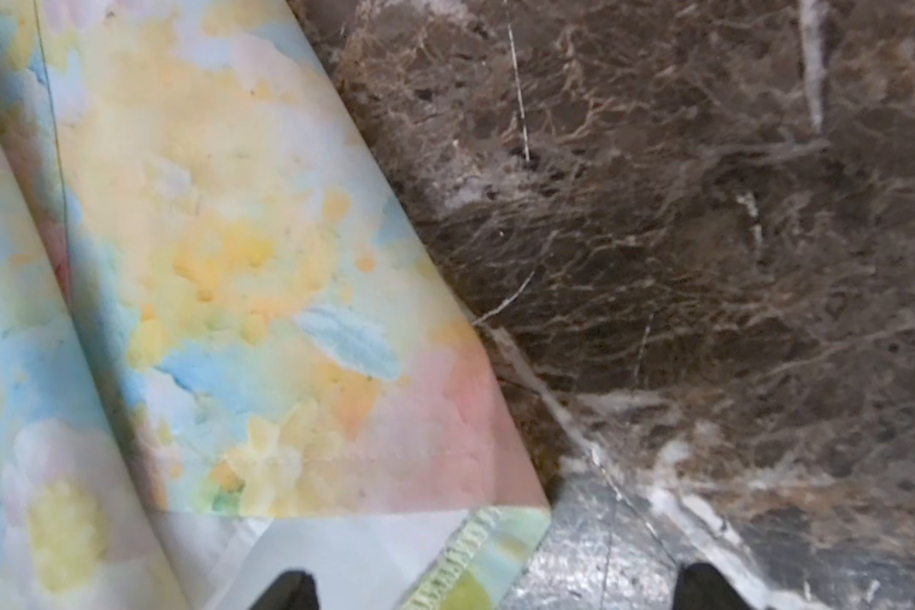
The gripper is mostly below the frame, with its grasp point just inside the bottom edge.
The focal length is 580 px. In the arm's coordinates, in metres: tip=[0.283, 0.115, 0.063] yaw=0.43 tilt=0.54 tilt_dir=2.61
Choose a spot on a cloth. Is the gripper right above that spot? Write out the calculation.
Cloth: at (85, 369)
Spot straight below the gripper: (546, 503)
Gap right in the image ≈ -0.115 m
Gap up in the image ≈ 0.026 m
Image right, in the arm's axes = (cos(yaw), sin(yaw)) = (cos(0.43), sin(0.43)) = (0.909, 0.417)
Image up, in the arm's axes = (-sin(yaw), cos(yaw)) = (-0.417, 0.909)
Move = gap right × image right + gap up × image up = -0.115 × (0.909, 0.417) + 0.026 × (-0.417, 0.909) = (-0.115, -0.024) m
Target = tip + move = (0.283, 0.115) + (-0.115, -0.024) = (0.168, 0.091) m
Distance to move = √((-0.115)² + (-0.024)²) = 0.117 m
Lined up (within 0.02 m)? 0.117 ≥ 0.02, so no
